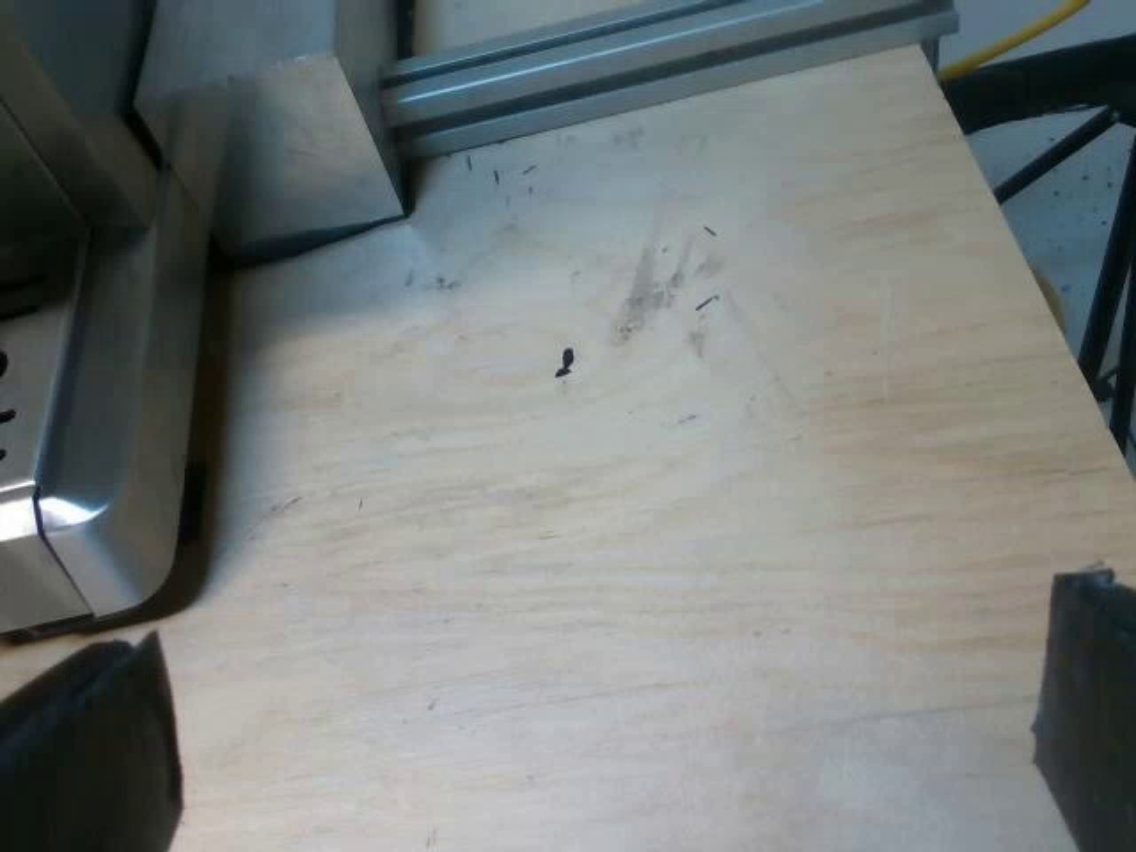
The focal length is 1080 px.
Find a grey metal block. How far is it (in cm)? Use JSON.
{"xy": [258, 89], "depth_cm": 39.4}
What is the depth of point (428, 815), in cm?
30.0
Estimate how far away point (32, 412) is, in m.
0.339
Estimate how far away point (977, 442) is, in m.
0.336
